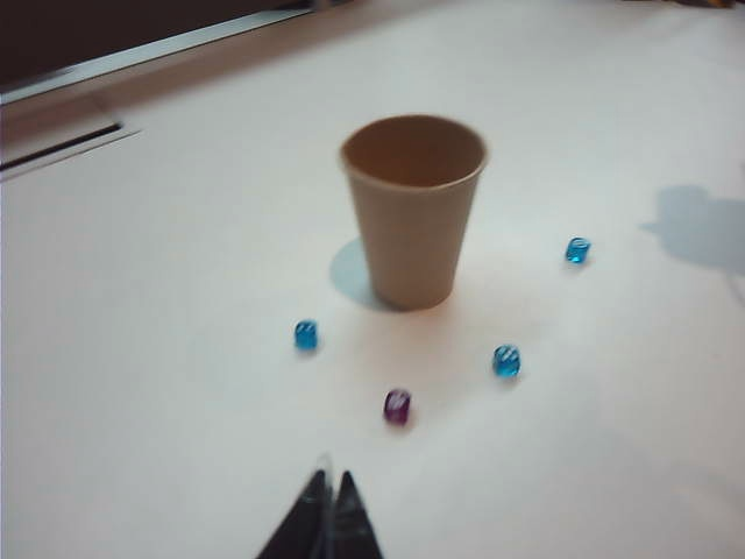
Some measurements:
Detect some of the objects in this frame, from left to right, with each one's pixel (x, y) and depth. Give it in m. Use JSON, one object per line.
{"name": "blue bead", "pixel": [305, 332], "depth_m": 0.295}
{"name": "purple bead", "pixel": [397, 402], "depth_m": 0.259}
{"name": "brown paper cup", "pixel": [413, 178], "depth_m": 0.317}
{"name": "blue bead", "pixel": [505, 360], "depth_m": 0.275}
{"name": "blue bead", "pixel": [577, 248], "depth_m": 0.336}

